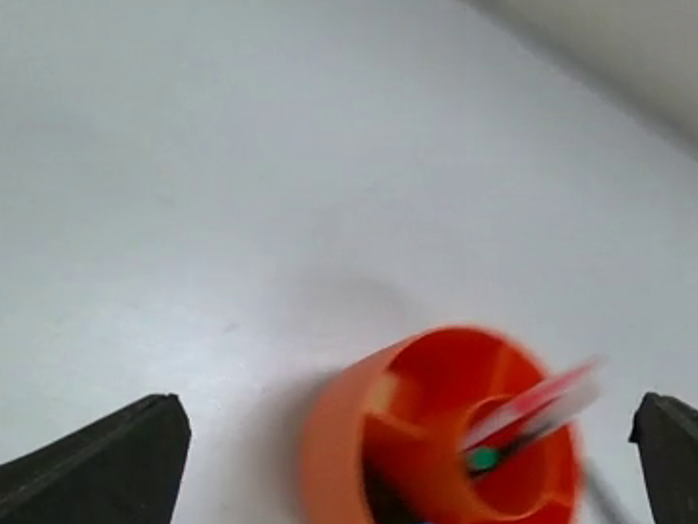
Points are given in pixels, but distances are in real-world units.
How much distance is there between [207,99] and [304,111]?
0.212 feet

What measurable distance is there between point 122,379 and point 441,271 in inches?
8.90

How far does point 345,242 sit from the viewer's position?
0.498 meters

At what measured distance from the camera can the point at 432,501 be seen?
1.211 ft

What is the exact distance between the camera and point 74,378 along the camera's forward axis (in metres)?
0.397

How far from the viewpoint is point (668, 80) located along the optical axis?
69.2 cm

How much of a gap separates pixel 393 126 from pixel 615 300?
234 millimetres

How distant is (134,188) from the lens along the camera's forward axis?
44.4 cm

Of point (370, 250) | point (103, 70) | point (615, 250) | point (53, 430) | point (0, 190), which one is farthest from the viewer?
point (615, 250)

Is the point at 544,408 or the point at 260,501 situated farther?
the point at 260,501

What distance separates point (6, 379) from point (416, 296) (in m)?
0.250

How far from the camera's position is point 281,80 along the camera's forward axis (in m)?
0.515

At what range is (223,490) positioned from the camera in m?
0.412

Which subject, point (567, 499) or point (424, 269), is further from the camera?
point (424, 269)

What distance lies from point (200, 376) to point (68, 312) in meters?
0.075

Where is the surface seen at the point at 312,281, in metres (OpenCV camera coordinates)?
(-0.022, 0.013, 0.478)

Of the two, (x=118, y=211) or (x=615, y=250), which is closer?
(x=118, y=211)

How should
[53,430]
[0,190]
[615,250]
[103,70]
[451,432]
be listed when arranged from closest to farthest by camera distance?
[451,432]
[53,430]
[0,190]
[103,70]
[615,250]

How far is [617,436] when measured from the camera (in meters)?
0.562

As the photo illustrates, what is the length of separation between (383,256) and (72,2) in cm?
23.3

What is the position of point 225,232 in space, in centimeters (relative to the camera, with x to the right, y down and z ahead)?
(-7.2, -1.6, 46.1)

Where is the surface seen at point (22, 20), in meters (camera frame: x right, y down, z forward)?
(-0.176, -0.130, 0.445)

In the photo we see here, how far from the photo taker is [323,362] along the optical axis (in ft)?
1.524
